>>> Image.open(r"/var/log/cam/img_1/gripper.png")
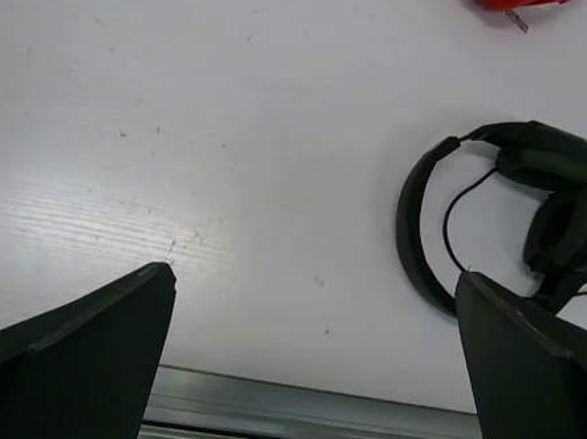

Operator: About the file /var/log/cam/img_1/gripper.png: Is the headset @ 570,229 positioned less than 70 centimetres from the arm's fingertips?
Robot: Yep
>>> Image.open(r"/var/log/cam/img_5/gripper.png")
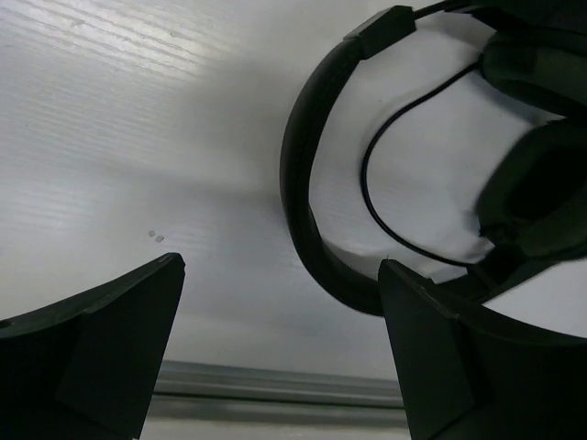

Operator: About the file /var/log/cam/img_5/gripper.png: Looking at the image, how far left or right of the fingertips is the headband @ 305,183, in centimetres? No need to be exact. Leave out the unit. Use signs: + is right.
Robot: 1
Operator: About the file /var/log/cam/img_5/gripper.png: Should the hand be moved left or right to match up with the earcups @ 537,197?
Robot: right
